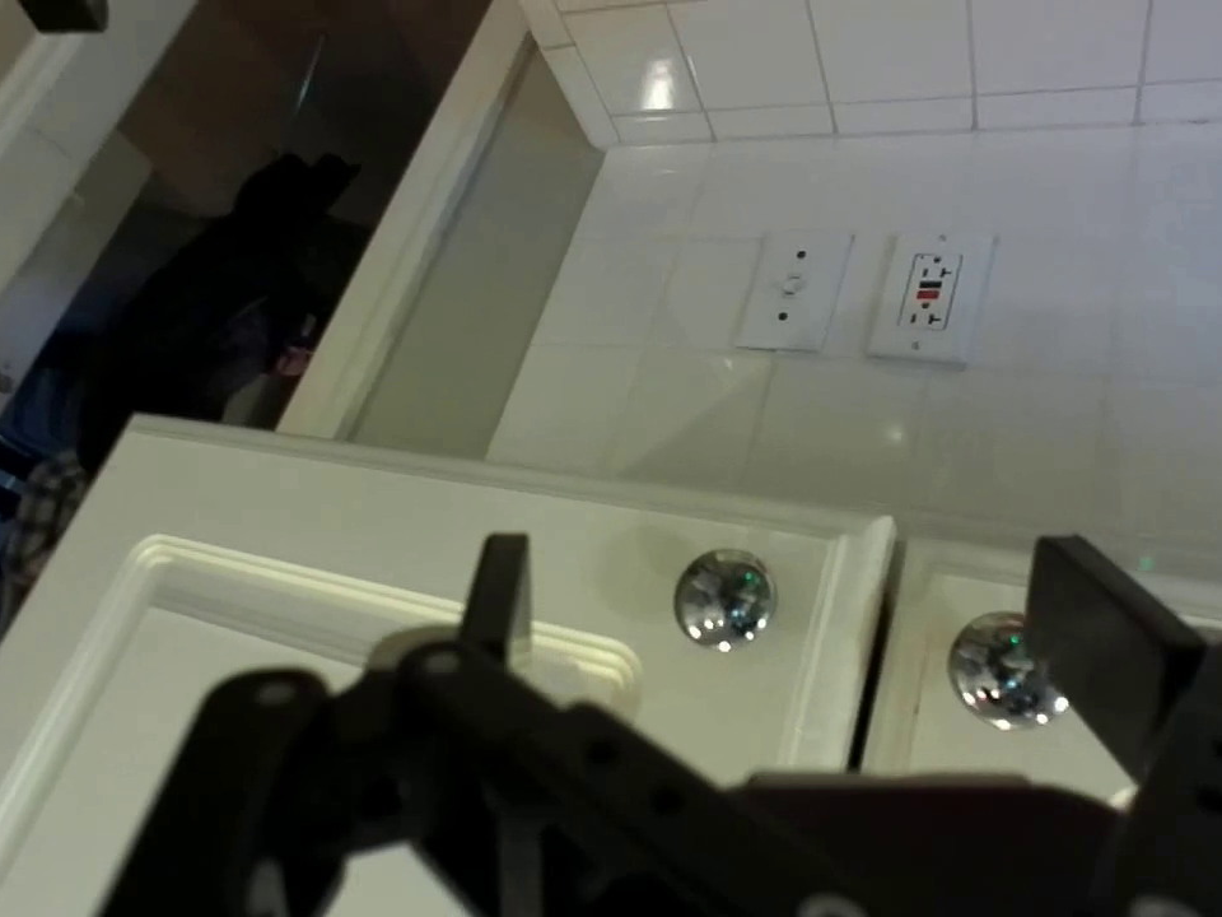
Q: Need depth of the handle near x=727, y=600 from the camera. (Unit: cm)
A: 27.6cm
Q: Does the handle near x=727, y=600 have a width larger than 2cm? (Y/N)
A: Y
